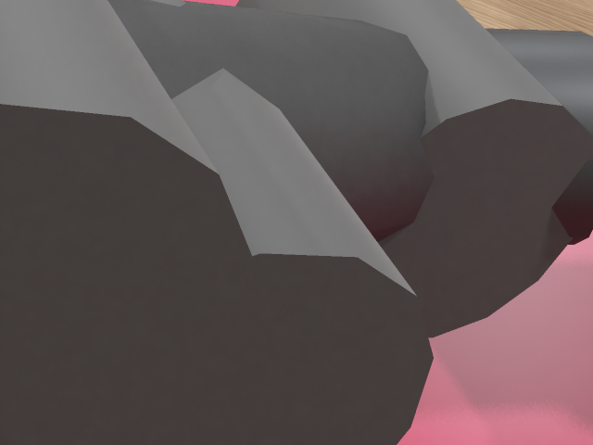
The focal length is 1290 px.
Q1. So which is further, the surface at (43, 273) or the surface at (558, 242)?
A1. The farther one is the surface at (558, 242).

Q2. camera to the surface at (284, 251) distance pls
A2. It's roughly 25.0 cm from the lens.

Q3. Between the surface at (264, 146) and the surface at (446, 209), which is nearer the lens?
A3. The surface at (264, 146) is closest.

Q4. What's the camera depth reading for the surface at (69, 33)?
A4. Depth: 22.9 cm.

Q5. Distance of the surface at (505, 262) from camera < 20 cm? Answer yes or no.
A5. No

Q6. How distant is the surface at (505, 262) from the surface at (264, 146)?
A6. Best guess: 19.5 cm.

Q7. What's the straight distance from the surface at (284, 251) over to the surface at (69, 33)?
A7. That's roughly 5.9 cm.

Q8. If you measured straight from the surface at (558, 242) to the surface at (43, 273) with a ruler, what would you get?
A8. That's roughly 27.5 cm.

